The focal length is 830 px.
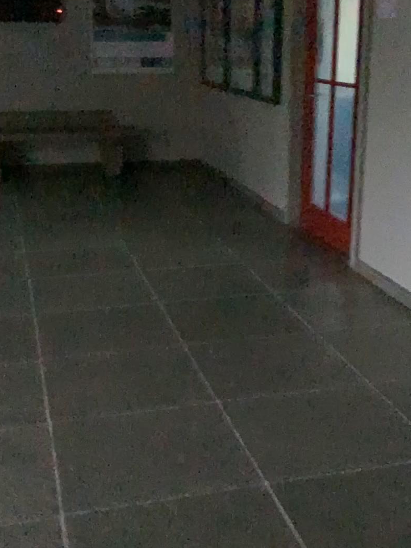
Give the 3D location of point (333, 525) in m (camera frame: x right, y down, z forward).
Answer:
(0.40, 0.79, 2.54)

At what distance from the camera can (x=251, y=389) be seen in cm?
354

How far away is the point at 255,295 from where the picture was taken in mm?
4722

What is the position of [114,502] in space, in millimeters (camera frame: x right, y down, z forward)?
(-298, 750, 2705)

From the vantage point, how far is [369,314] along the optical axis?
4.39m

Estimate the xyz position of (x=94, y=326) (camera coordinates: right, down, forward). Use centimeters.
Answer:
(-57, 27, 429)

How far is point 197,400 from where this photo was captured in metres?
3.44

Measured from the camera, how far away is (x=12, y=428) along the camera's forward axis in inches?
127

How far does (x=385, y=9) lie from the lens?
4.81 metres

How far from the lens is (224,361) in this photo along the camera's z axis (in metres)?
3.82

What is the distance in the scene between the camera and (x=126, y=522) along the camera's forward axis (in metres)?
2.59

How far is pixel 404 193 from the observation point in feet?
15.2
